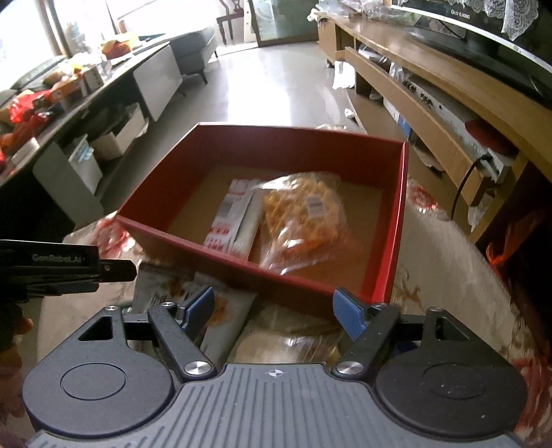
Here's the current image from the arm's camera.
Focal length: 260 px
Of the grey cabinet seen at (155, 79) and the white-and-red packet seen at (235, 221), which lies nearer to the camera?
It looks like the white-and-red packet is nearer.

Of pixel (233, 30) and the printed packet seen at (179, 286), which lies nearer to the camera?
It looks like the printed packet seen at (179, 286) is nearer.

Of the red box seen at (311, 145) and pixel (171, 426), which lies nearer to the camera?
It looks like pixel (171, 426) is nearer.

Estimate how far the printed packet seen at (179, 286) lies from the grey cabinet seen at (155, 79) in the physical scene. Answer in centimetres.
roughly 115.5 centimetres

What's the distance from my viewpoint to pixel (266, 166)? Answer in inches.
The camera is 13.3 inches from pixel (266, 166).

